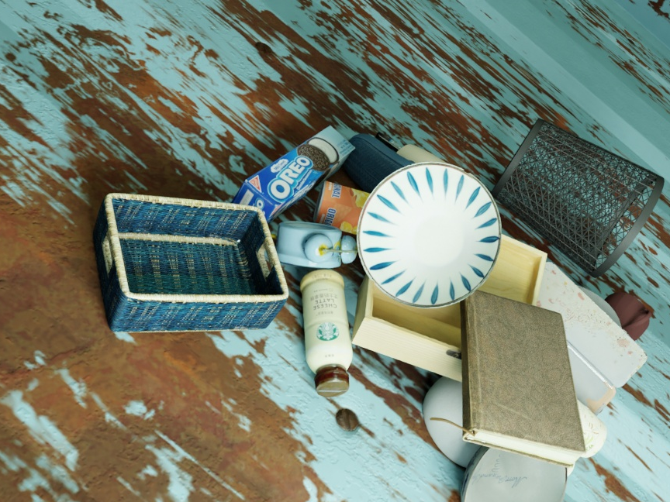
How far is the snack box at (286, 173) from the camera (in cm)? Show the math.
Edge pixels: (242, 204), (340, 134)
True span ≈ 17.4 cm
Span in the image = √((340 - 242)² + (204 - 134)²) = 120 px
Focal length ≈ 710 px
Distance = focal length · true span / span in the image = 710 · 17.4 / 120 = 102.9 cm
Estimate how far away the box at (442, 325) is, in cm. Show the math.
Edge pixels: (357, 301), (537, 301)
True span ≈ 24.4 cm
Span in the image = 537 - 357 = 180 px
Distance = focal length · true span / span in the image = 710 · 24.4 / 180 = 96.2 cm
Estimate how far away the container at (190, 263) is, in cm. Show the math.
Edge pixels: (96, 264), (280, 264)
True span ≈ 21.1 cm
Span in the image = 280 - 96 = 184 px
Distance = focal length · true span / span in the image = 710 · 21.1 / 184 = 81.4 cm
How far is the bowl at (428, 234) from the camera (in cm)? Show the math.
Edge pixels: (428, 161), (428, 307)
True span ≈ 18.1 cm
Span in the image = 307 - 161 = 146 px
Distance = focal length · true span / span in the image = 710 · 18.1 / 146 = 88.0 cm
